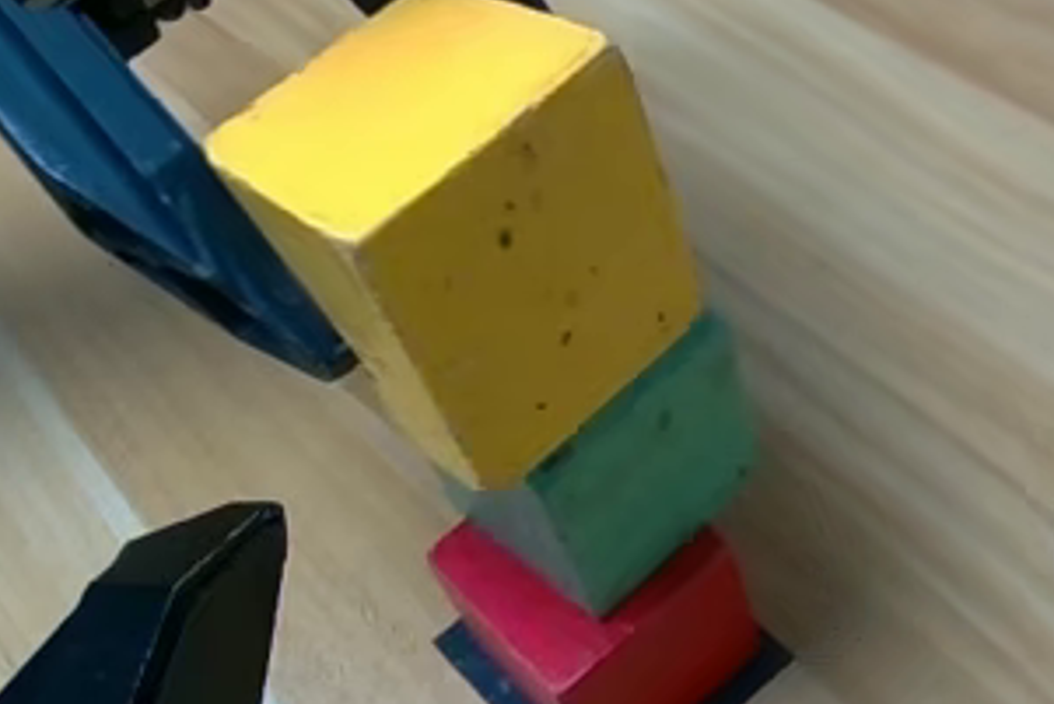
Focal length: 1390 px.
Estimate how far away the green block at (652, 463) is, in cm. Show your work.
Real span ~ 4.4 cm
Opposite edges: (520, 551), (748, 400)
Apparent span = sqrt((748 - 520)**2 + (551 - 400)**2) = 273 px
Depth = focal length * real span / apparent span = 1390 * 4.4 / 273 = 22.4 cm
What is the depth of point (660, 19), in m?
0.377
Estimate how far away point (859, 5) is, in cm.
36.1
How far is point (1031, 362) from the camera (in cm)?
28.5
